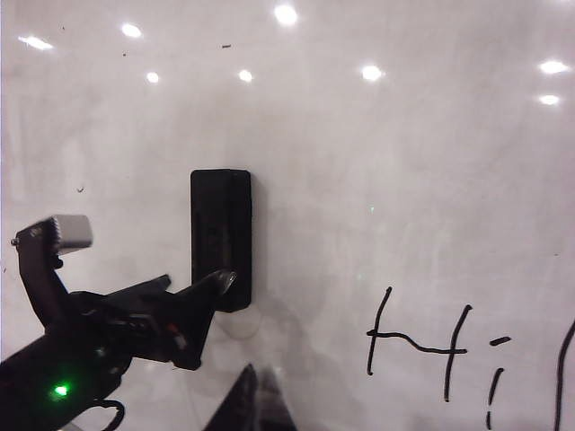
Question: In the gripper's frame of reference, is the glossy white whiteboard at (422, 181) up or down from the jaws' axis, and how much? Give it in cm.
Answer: Move the gripper 4.8 centimetres down.

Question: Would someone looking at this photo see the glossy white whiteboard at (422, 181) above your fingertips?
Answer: Yes.

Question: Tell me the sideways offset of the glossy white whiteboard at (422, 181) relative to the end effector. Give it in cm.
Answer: Probably 9.5 centimetres to the right.

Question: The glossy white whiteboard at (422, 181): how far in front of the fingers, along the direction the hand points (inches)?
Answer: 7.7 inches ahead.

